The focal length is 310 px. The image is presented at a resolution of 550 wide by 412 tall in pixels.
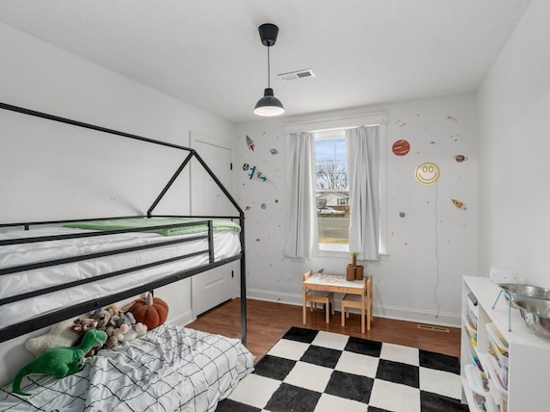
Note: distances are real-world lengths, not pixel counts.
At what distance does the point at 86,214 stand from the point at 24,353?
0.97m

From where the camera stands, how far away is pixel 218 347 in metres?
2.33

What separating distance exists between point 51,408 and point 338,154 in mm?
3394

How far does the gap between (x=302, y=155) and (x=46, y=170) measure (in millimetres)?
2597

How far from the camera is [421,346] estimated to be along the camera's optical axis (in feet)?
9.16

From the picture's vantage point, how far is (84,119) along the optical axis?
2.34 meters

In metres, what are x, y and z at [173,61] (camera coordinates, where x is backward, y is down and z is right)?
(-2.39, -1.13, -0.78)

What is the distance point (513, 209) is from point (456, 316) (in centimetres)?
171

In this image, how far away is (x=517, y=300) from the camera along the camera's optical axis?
50.7 inches

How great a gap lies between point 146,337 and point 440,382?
2248 millimetres

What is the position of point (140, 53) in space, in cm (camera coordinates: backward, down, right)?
(-226, -112, -99)

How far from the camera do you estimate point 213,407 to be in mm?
1966

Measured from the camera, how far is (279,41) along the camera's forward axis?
6.88 ft

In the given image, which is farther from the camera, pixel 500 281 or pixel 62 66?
pixel 62 66

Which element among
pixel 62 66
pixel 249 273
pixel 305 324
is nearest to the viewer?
pixel 62 66

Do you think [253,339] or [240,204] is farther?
[240,204]

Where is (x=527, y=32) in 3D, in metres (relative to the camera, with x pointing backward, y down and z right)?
(-1.74, -0.99, 1.44)

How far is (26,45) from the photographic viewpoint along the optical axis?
1991 mm

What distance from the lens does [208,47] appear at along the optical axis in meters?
2.18

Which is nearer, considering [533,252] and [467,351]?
[533,252]

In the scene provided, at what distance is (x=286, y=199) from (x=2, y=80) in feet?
9.35

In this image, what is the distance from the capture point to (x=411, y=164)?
132 inches

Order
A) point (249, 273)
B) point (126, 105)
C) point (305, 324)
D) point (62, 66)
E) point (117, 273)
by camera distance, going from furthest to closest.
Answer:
1. point (249, 273)
2. point (305, 324)
3. point (126, 105)
4. point (62, 66)
5. point (117, 273)
